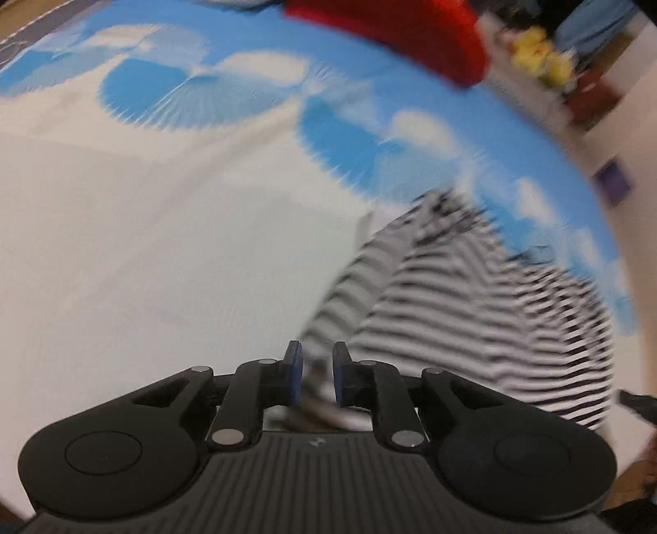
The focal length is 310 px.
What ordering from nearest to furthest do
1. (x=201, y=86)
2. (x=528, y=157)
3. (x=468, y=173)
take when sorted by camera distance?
(x=201, y=86), (x=468, y=173), (x=528, y=157)

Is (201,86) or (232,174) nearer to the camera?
(232,174)

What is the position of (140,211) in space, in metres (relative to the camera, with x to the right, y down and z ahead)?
(-0.162, -0.056, 0.231)

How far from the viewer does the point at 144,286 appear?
0.207m

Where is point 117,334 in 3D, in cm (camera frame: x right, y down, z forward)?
(-15.2, 4.4, 18.4)

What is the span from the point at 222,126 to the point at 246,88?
10.1cm

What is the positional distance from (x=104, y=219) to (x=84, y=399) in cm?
15.2

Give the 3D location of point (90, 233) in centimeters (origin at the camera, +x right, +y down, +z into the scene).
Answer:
(-20.1, -3.5, 20.4)

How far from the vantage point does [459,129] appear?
1.762ft

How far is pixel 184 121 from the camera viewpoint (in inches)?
11.47

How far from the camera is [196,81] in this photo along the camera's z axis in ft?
1.083

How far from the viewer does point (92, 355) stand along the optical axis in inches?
6.69

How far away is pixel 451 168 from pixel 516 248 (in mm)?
171

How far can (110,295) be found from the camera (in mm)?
193

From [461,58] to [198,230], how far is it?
789mm

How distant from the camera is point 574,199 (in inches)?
28.13

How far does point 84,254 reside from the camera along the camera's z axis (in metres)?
0.195

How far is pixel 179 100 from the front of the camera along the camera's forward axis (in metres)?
0.304

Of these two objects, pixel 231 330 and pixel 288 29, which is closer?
pixel 231 330

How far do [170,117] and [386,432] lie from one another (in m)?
0.370

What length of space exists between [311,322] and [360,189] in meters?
0.173

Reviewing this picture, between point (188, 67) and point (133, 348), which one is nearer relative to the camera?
point (133, 348)

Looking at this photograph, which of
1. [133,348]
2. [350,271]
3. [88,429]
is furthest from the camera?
[350,271]
